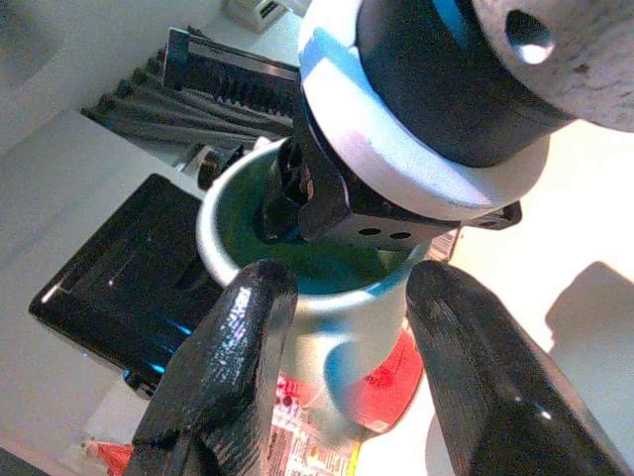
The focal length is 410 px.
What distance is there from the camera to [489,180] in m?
0.087

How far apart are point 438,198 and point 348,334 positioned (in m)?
0.073

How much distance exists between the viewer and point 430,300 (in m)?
0.082

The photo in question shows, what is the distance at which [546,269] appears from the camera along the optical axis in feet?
0.936

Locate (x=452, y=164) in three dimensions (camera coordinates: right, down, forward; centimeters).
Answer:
(2.7, -1.5, 8.4)

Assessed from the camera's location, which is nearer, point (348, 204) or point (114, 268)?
point (348, 204)

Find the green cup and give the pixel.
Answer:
[327,327]

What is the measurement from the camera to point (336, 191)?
0.095m

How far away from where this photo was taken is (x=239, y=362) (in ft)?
0.203

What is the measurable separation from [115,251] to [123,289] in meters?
0.069

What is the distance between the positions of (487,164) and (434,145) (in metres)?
0.014

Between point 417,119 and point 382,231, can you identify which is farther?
point 382,231

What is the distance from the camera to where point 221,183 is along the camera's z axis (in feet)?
0.556

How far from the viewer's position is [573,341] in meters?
0.225

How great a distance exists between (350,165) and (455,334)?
0.040 meters

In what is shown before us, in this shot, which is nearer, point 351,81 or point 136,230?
point 351,81

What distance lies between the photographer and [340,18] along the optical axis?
8.6 cm

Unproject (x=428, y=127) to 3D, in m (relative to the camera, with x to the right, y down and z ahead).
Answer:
(0.021, -0.022, 0.079)
